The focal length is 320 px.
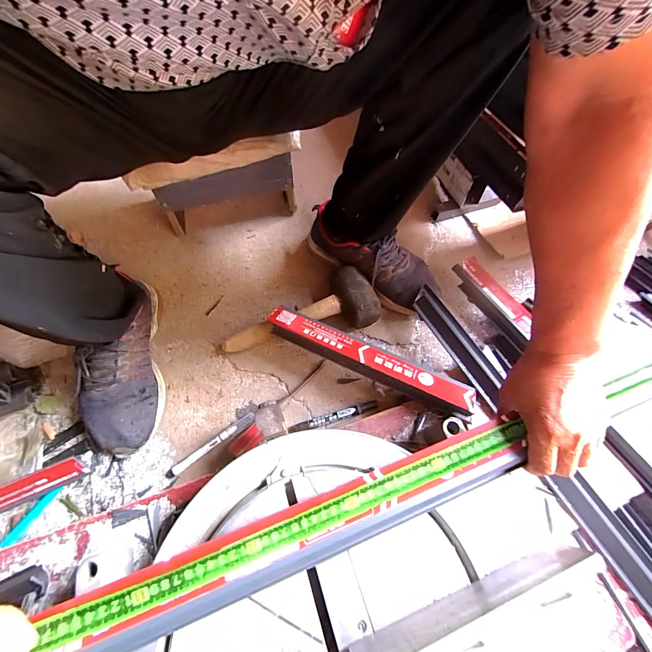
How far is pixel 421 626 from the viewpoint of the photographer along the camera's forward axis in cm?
26.6

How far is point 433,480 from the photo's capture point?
32.7cm

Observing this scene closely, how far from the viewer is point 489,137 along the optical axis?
1.787 feet

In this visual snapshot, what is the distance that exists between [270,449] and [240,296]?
30.2 centimetres

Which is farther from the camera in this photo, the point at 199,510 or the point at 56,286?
the point at 199,510

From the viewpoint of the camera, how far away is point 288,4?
7.17 inches

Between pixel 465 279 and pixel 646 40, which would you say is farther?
pixel 465 279

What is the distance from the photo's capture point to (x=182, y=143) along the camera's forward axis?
1.250 ft

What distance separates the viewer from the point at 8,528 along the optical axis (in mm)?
404

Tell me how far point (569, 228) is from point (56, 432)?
2.236 ft

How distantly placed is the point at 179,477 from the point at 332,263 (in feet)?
1.418

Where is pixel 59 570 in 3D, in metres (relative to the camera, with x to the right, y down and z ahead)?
(-0.305, 0.279, 0.360)

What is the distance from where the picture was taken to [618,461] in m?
0.432

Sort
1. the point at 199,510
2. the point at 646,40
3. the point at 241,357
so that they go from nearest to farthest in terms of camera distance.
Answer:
the point at 646,40
the point at 199,510
the point at 241,357

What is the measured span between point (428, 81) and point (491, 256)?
41.5cm

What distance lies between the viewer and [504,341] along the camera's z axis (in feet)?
1.674

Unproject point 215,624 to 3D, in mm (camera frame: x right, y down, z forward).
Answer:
(-101, 272, 288)

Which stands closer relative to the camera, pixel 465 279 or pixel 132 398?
pixel 132 398

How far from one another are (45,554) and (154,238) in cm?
53.0

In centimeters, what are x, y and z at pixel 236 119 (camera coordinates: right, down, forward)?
(-10.9, -25.0, 38.2)

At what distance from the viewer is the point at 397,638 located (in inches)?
10.36

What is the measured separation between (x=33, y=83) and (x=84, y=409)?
0.382 meters

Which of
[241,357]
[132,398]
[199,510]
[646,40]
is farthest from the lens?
[241,357]
